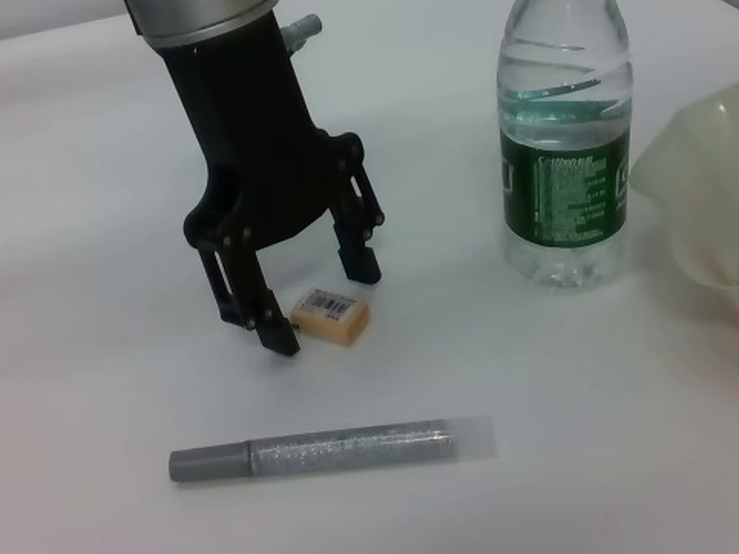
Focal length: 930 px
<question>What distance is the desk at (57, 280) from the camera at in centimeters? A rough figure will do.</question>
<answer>approx. 50 cm</answer>
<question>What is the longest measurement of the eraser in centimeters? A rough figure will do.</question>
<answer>approx. 4 cm</answer>
